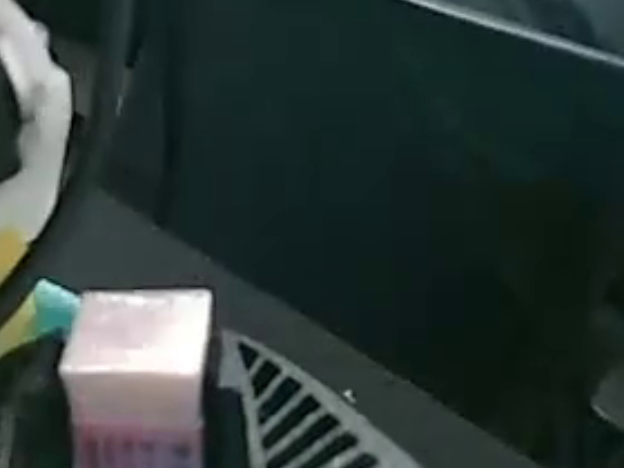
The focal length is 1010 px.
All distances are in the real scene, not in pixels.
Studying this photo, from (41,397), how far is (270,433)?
1.06 inches

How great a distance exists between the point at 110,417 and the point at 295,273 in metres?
0.703

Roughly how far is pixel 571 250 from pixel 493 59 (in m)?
0.143

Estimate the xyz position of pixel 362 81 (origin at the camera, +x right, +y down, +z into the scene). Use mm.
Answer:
(37, -112, 743)

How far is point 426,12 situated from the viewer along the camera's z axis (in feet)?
2.306

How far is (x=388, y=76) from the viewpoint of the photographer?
0.733 metres

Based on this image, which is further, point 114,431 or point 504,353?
point 504,353

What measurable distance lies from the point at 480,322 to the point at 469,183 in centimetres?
10.7

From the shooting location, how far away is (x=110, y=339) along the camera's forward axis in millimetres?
121

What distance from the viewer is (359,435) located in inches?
4.18

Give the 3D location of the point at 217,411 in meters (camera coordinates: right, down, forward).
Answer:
(-0.011, 0.021, 0.122)

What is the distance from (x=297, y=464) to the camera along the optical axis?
102 mm

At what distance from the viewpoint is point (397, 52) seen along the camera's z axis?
2.381ft

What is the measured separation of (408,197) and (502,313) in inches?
4.20

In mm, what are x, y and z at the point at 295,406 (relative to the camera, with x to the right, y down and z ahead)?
(-2, 19, 110)

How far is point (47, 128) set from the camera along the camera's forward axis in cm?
12.9

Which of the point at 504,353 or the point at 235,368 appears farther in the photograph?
the point at 504,353

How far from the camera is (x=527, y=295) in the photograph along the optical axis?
743 millimetres

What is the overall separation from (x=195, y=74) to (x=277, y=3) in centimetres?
9.7

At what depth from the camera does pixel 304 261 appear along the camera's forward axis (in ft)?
2.679
